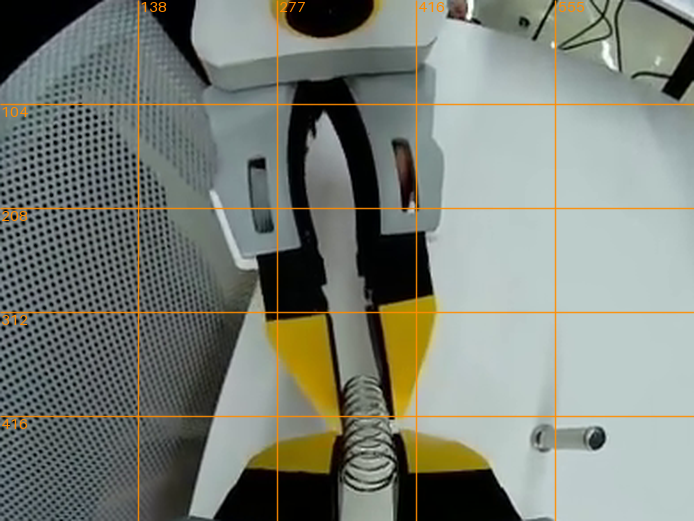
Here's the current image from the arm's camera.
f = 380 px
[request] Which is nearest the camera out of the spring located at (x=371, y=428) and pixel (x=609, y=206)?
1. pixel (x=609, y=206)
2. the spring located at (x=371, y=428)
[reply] 2. the spring located at (x=371, y=428)
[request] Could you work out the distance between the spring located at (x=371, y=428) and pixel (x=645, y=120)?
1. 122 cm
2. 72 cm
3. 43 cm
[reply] 3. 43 cm
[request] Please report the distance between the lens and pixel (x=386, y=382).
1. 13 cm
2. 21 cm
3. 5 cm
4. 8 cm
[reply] 1. 13 cm
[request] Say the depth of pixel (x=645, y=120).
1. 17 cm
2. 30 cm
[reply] 2. 30 cm
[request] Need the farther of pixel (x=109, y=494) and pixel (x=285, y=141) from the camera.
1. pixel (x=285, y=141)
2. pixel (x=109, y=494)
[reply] 2. pixel (x=109, y=494)
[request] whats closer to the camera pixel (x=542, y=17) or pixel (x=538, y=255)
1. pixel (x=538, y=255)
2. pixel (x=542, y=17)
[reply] 1. pixel (x=538, y=255)
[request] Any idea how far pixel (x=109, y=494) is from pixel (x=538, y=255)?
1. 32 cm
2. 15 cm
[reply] 1. 32 cm
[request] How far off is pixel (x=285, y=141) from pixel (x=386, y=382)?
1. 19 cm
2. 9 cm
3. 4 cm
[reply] 2. 9 cm
